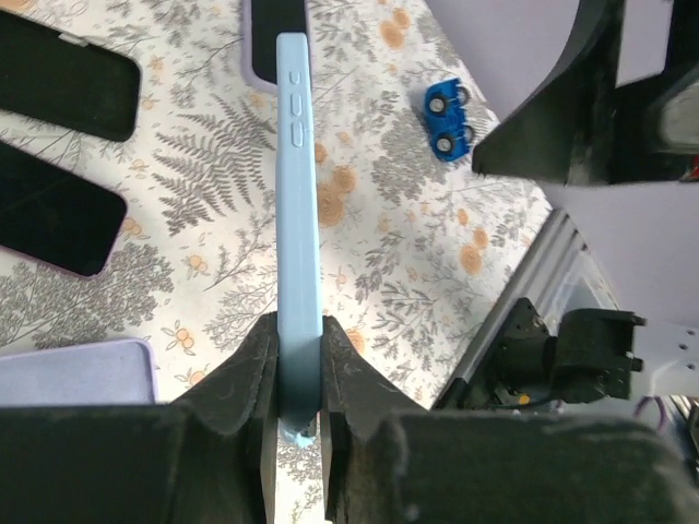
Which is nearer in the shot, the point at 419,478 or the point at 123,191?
the point at 419,478

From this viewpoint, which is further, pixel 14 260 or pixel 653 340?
pixel 653 340

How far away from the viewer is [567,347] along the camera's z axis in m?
0.489

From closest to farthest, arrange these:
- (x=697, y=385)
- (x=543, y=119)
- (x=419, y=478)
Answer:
(x=419, y=478) < (x=543, y=119) < (x=697, y=385)

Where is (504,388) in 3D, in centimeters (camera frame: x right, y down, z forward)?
(17.8, 14.7, 56.0)

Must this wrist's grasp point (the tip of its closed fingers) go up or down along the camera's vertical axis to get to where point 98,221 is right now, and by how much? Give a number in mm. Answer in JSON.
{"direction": "up", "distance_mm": 51}

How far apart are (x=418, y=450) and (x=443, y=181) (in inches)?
23.28

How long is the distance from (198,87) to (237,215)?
0.404 ft

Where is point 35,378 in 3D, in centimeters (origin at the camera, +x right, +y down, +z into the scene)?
(-20.4, 7.6, 28.6)

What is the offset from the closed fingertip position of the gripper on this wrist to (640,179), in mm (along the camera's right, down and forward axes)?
(151, -59, 82)

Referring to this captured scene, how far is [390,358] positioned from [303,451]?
0.133 meters

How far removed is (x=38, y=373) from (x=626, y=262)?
2.643ft

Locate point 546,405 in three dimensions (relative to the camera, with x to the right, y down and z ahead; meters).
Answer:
(0.230, 0.169, 0.568)

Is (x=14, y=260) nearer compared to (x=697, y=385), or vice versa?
(x=14, y=260)

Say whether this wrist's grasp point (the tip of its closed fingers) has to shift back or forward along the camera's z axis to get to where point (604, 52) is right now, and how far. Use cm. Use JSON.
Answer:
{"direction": "forward", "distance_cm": 9.2}

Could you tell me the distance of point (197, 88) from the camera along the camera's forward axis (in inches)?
16.36

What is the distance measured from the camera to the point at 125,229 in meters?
0.348

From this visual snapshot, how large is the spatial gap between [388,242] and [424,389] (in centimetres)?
16.0

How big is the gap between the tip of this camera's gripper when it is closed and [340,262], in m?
0.323

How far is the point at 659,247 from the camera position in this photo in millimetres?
734

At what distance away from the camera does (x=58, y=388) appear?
0.293 meters

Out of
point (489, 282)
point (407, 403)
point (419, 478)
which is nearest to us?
point (419, 478)

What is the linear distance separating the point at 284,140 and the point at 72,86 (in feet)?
0.937

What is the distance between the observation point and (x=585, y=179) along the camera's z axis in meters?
0.247

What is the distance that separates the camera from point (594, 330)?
48.2 centimetres

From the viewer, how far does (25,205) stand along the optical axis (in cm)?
30.3

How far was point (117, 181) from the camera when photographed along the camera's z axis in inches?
13.90
